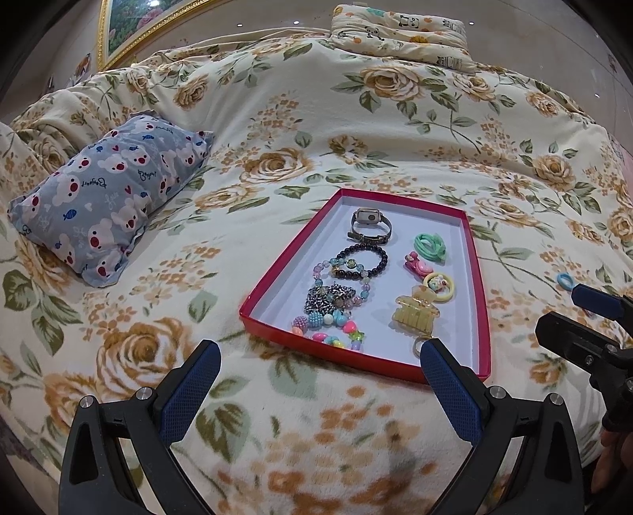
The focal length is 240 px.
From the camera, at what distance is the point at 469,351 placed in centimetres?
18.2

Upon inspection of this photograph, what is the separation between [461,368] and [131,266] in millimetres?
500

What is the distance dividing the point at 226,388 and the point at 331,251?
20.0 centimetres

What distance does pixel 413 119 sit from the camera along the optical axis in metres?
0.525

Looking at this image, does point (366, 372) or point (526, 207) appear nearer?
point (366, 372)

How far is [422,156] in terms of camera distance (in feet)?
1.850

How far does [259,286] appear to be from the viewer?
227 mm

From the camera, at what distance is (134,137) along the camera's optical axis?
39.8cm

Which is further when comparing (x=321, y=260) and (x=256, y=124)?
(x=256, y=124)

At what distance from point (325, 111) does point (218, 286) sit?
51.5 centimetres

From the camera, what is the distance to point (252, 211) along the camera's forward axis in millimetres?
452

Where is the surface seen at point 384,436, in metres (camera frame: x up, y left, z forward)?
(-0.107, -0.041, 0.128)

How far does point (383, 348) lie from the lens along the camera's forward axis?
199mm

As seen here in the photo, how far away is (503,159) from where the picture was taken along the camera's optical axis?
501mm

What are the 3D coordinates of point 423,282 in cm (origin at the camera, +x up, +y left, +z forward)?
(-1.2, -11.0, 24.5)

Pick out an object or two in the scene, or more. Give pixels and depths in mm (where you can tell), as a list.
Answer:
- blue hair tie [565, 281]
- black bead bracelet [364, 261]
- folded patterned cushion [400, 35]
- watch [370, 223]: 352 mm
- red tray [476, 278]: 227 mm

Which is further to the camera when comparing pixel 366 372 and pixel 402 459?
pixel 366 372

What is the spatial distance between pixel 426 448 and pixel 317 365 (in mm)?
107
